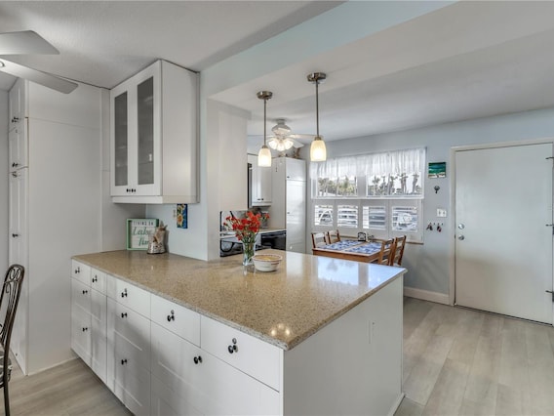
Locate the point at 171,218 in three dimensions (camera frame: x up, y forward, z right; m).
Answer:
(-0.10, 2.68, -0.98)

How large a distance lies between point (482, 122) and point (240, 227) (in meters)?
3.38

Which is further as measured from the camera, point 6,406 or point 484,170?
point 484,170

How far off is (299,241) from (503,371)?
313 centimetres

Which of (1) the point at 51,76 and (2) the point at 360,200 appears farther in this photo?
(2) the point at 360,200

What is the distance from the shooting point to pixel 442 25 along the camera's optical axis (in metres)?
1.37

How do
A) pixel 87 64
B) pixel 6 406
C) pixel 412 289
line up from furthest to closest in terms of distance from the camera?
pixel 412 289 > pixel 87 64 > pixel 6 406

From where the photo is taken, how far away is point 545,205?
3288mm

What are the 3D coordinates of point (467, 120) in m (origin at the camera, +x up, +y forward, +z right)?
(1.10, 3.71, 2.39)

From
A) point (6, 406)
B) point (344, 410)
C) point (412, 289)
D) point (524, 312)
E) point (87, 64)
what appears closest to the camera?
point (344, 410)

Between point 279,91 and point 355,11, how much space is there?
0.80m

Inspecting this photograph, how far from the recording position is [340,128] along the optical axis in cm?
410

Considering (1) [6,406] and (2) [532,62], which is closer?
(1) [6,406]

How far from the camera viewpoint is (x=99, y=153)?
267 centimetres

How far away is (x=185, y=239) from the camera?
252 centimetres

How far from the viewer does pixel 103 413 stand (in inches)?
74.7

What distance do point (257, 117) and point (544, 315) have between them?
3.95 metres

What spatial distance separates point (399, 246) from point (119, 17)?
379cm

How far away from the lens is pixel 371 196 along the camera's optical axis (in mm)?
4544

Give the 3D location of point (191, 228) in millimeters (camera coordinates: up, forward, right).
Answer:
(-170, 2454, -726)

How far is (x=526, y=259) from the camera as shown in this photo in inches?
134

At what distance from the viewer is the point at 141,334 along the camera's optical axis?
1.71 m

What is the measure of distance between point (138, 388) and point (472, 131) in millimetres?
4313
